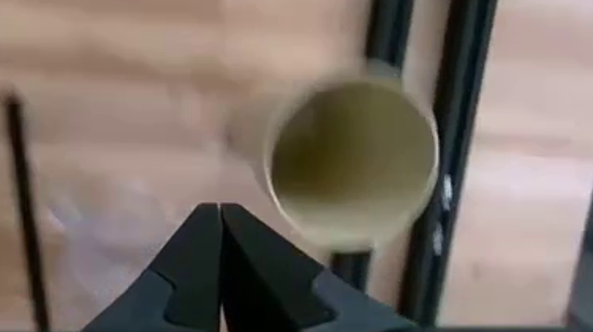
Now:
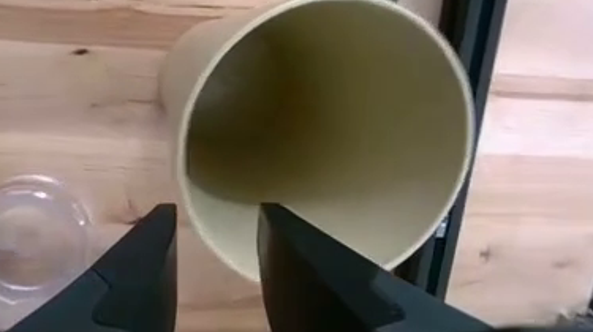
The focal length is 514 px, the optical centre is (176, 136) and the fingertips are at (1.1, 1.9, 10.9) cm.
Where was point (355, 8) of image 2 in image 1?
[365, 88]
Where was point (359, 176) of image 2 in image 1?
[366, 199]
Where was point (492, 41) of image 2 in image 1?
[473, 104]
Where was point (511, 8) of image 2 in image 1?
[487, 82]
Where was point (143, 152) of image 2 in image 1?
[220, 174]
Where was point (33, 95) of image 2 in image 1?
[144, 128]
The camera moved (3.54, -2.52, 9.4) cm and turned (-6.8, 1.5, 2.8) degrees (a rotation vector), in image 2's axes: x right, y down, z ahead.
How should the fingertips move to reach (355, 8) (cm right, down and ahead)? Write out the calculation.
Same point in image 1: (365, 88)
Lens distortion: small
Without the rotation = (365, 88) rotated by (6.8, -1.5, -2.8) degrees = (349, 17)
Parallax in y = 17 - 8 = 9 px, too small to triangulate
Depth ≈ 13.1 cm
Right of the camera = (x - centre x) * depth / focal length = (355 - 176) * 13.1 / 514 = 4.6 cm
Down from the camera = (y - centre y) * depth / focal length = (8 - 136) * 13.1 / 514 = -3.3 cm
From the fingertips = (right, down, depth) - fingertips = (4.6, -3.3, 13.1) - (1.1, 1.9, 10.9) = (3.5, -5.2, 2.2) cm
Would closing now pinch that exact spot? no
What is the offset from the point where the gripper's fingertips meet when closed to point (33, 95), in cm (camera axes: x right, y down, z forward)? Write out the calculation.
Same point in image 1: (144, 128)
Lens distortion: small
Without the rotation = (144, 128) rotated by (6.8, -1.5, -2.8) degrees = (128, 68)
Parallax in x = 128 - 33 = 95 px
Pixels from centre = 128 - 176 = -48 px
Depth = (focal length * move right - pixels from centre * move ahead) / parallax = (514 * 3.54 - (-48) * 9.4) / 95 = (1819.56 - (-451.2)) / 95 = 2270.76 / 95 = 23.9 cm
Right of the camera = (x - centre x) * depth / focal length = (33 - 176) * 23.9 / 514 = -6.6 cm
Down from the camera = (y - centre y) * depth / focal length = (95 - 136) * 23.9 / 514 = -1.9 cm
From the fingertips = (right, down, depth) - fingertips = (-6.6, -1.9, 23.9) - (1.1, 1.9, 10.9) = (-7.7, -3.8, 13.0) cm
Would closing now pinch that exact spot? no
